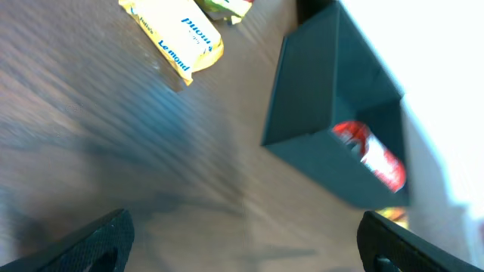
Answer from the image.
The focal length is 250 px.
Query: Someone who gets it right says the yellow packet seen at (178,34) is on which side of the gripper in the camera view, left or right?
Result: Left.
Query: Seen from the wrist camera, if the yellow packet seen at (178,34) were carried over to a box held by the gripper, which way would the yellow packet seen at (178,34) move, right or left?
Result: Right.
